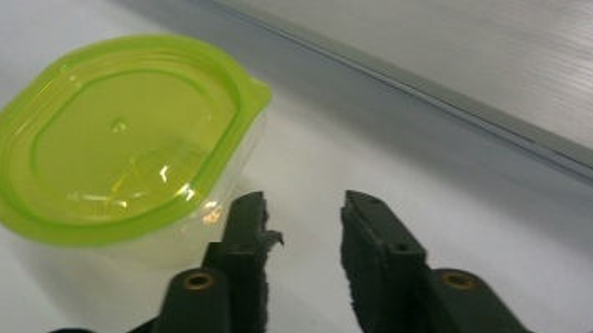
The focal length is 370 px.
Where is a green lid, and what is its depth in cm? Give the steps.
Pixel: (106, 147)
Edge pixels: (23, 234), (211, 46)
Size in the image = √((211 − 23)² + (234 − 46)²) = 266 px
Real size ≈ 10.3 cm
Depth = focal length × real size / size in the image = 370 × 10.3 / 266 = 14.3 cm
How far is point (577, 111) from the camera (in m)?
0.178
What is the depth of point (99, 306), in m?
0.169
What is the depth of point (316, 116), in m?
0.213
